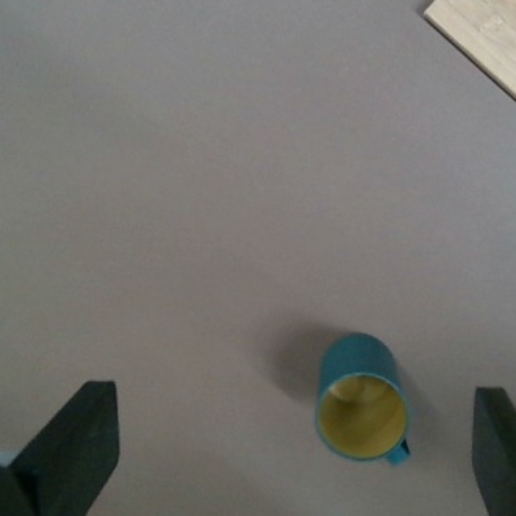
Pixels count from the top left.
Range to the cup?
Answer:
57.5 cm
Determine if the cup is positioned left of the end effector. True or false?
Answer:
False
